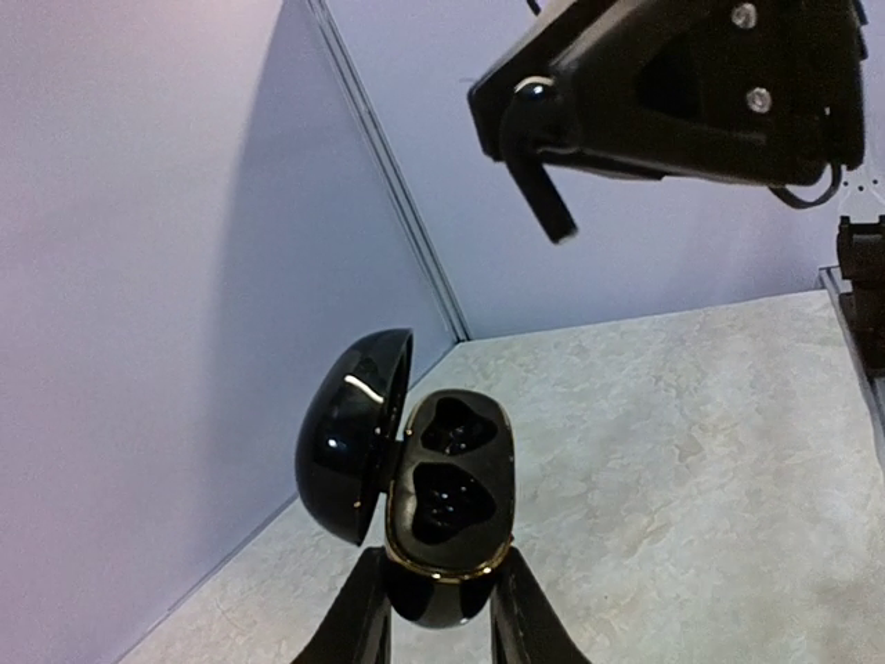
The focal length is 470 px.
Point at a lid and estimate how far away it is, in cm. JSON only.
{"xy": [351, 421], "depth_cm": 7.9}
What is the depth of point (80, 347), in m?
0.475
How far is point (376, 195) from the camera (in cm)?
91.6
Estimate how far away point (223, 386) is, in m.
0.624
